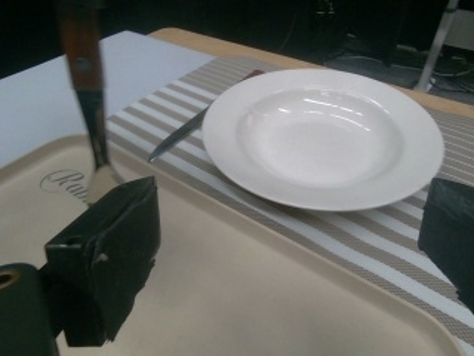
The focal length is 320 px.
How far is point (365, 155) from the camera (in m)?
0.30
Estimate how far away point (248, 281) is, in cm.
21.8
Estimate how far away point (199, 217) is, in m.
0.26
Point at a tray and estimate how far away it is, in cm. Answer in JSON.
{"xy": [243, 295], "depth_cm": 21.1}
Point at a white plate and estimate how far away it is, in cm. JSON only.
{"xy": [322, 140], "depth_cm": 32.2}
